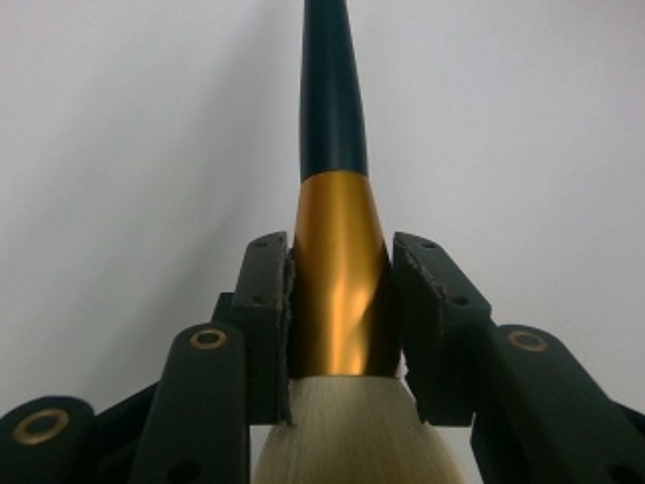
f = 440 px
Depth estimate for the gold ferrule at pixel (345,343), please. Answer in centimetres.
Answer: Depth: 7.5 centimetres.
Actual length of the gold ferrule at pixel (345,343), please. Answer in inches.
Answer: It measures roughly 1.5 inches.
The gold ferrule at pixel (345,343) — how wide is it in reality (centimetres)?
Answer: The gold ferrule at pixel (345,343): about 1.7 centimetres.
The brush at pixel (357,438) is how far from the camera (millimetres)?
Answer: Depth: 64 millimetres.
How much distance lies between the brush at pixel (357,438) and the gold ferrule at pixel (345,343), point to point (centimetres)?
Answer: Somewhere around 1.6 centimetres.
